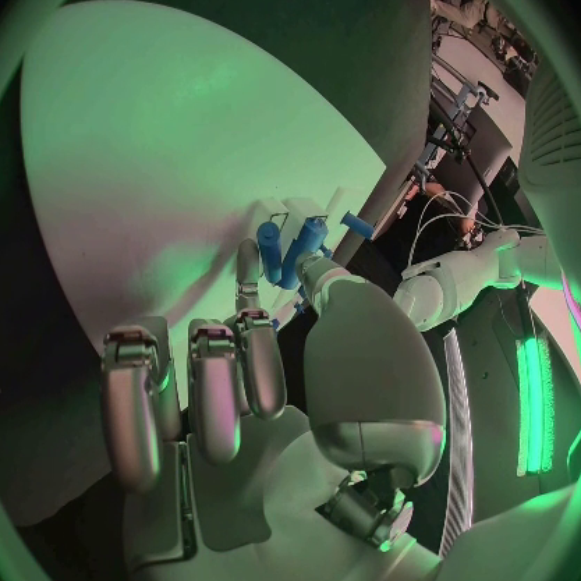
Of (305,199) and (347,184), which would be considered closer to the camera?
(305,199)

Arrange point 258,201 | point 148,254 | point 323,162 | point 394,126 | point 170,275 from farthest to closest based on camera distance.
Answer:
1. point 394,126
2. point 323,162
3. point 258,201
4. point 170,275
5. point 148,254

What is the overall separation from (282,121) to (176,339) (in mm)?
149

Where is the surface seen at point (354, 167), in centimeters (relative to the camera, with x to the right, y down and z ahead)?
(7.2, -11.0, 18.7)

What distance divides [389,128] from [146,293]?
290mm

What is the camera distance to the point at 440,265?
310 millimetres

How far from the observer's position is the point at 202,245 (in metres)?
0.10

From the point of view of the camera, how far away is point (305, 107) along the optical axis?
90mm

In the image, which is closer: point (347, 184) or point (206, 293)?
point (206, 293)

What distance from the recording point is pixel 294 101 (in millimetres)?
81

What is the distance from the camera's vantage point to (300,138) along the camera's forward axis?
0.340ft

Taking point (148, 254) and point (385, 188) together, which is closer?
point (148, 254)

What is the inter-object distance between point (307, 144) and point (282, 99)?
1.52 inches

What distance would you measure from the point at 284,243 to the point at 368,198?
0.27m

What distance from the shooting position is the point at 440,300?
28.9cm

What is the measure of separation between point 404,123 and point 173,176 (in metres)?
0.33

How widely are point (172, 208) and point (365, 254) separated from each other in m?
2.52

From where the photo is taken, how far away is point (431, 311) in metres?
0.29

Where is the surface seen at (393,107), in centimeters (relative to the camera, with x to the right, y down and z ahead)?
(12.2, -17.2, 16.3)

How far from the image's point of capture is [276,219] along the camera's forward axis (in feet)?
0.39

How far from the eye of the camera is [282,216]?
12.2cm

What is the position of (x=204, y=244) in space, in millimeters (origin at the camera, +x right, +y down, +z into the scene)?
(-51, -22, 102)

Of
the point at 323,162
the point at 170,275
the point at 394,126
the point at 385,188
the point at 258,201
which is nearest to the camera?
the point at 170,275
